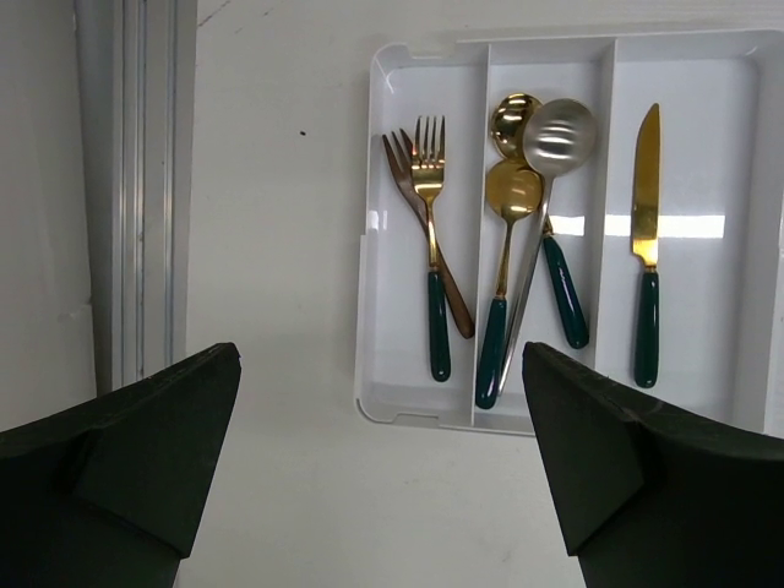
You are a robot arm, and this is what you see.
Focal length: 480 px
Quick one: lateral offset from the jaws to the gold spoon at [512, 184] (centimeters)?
9.0 cm right.

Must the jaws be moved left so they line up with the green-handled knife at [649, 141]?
No.

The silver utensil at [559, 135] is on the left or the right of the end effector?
Right.

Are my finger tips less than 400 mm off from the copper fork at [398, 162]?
Yes.

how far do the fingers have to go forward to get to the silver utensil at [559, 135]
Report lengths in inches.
About 8.1 in.

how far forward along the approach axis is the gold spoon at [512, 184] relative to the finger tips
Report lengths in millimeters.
About 196 mm.

